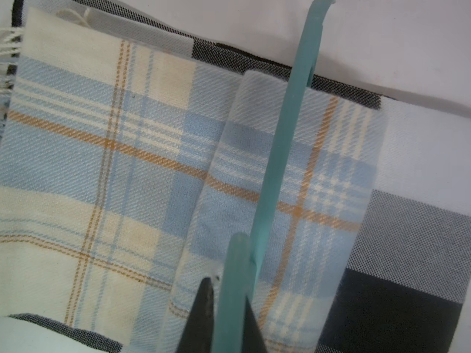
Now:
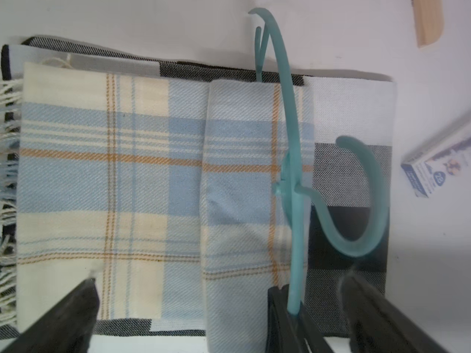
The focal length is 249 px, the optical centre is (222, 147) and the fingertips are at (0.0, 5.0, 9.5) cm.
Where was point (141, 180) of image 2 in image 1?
[139, 180]
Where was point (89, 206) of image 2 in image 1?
[75, 194]
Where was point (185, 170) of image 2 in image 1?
[194, 181]
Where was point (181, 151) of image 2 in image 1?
[194, 158]
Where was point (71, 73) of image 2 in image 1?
[82, 31]
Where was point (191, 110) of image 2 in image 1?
[217, 108]
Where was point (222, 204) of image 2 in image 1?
[216, 233]
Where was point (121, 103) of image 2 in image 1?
[133, 81]
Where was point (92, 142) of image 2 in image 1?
[91, 121]
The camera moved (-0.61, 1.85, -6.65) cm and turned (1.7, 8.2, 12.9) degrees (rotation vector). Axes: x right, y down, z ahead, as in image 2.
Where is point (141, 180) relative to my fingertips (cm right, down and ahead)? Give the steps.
In image 1: (139, 180)
Lens distortion: small
Without the rotation = (139, 180) rotated by (-1.7, -8.2, -12.9) degrees = (108, 213)
Disparity in x = 108 - 141 = -33 px
Pixels from centre = 108 - 222 = -114 px
Depth = (focal length × move right - pixels from centre × move ahead) / disparity = (249 × (-0.61) - (-114) × (-6.65)) / (-33) = (-151.89 - 758.1) / (-33) = -909.99 / (-33) = 27.6 cm
Right of the camera ≈ -8.9 cm
Down from the camera ≈ 3.4 cm
Offset = (right, down, depth) - fingertips = (-8.9, 3.4, 27.6) - (0.0, 5.0, 9.5) = (-8.9, -1.6, 18.1) cm
Between the fingers? no
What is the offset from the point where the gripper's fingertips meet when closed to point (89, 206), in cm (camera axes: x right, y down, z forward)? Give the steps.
In image 1: (75, 194)
Lens distortion: small
Without the rotation = (75, 194) rotated by (-1.7, -8.2, -12.9) degrees = (38, 246)
Disparity in x = 38 - 89 = -51 px
Pixels from centre = 38 - 222 = -184 px
Depth = (focal length × move right - pixels from centre × move ahead) / disparity = (249 × (-0.61) - (-184) × (-6.65)) / (-51) = (-151.89 - 1223.6) / (-51) = -1375.49 / (-51) = 27.0 cm
Right of the camera ≈ -14.5 cm
Down from the camera ≈ 5.9 cm
Offset = (right, down, depth) - fingertips = (-14.5, 5.9, 27.0) - (0.0, 5.0, 9.5) = (-14.5, 0.9, 17.5) cm
Between the fingers? no
